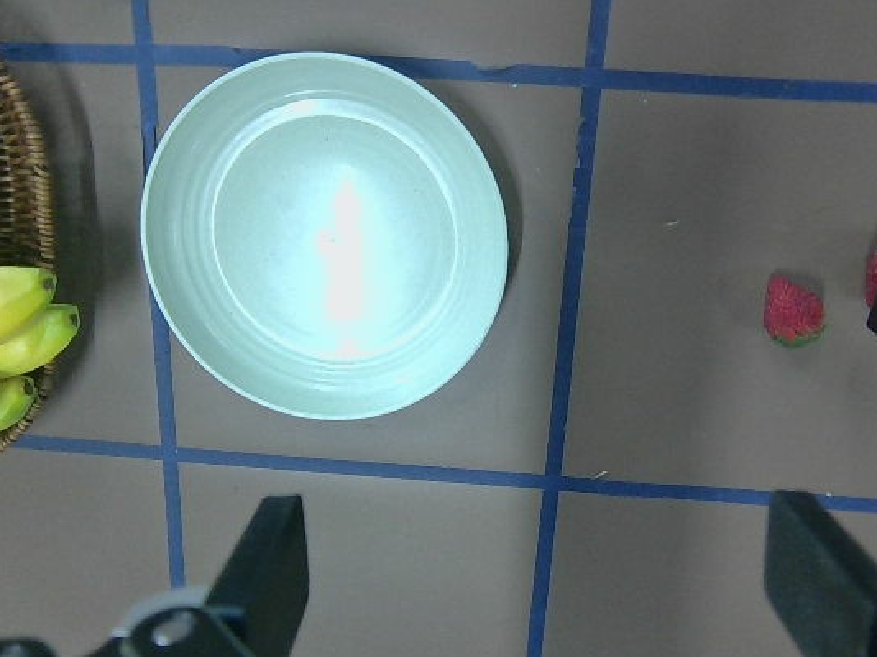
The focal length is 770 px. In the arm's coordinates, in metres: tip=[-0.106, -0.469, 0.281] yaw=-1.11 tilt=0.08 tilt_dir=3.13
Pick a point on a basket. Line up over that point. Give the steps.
Basket: at (9, 225)
Spot straight below the gripper: (528, 254)
Gap right in the picture: about -0.291 m
Gap up in the picture: about 0.022 m
Picture right, in the arm's axes = (cos(yaw), sin(yaw)) = (cos(-1.11), sin(-1.11)) = (0.445, -0.896)
Picture up, in the arm's axes = (-sin(yaw), cos(yaw)) = (0.896, 0.445)
Move = gap right * picture right + gap up * picture up = -0.291 * (0.445, -0.896) + 0.022 * (0.896, 0.445) = (-0.110, 0.271) m
New position = tip + move = (-0.106, -0.469) + (-0.110, 0.271) = (-0.216, -0.198) m
Length of the move = sqrt((-0.110)^2 + 0.271^2) = 0.292 m
Lined up before moving (within 0.02 m)? 0.292 >= 0.02, so no
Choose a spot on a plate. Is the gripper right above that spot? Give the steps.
Plate: at (326, 219)
Spot straight below the gripper: (528, 254)
Gap right in the picture: about -0.111 m
Gap up in the picture: about 0.022 m
Picture right, in the arm's axes = (cos(yaw), sin(yaw)) = (cos(-1.11), sin(-1.11)) = (0.445, -0.896)
Picture up, in the arm's axes = (-sin(yaw), cos(yaw)) = (0.896, 0.445)
Move = gap right * picture right + gap up * picture up = -0.111 * (0.445, -0.896) + 0.022 * (0.896, 0.445) = (-0.030, 0.109) m
New position = tip + move = (-0.106, -0.469) + (-0.030, 0.109) = (-0.136, -0.360) m
Length of the move = sqrt((-0.030)^2 + 0.109^2) = 0.113 m
Lined up (within 0.02 m)? 0.113 >= 0.02, so no
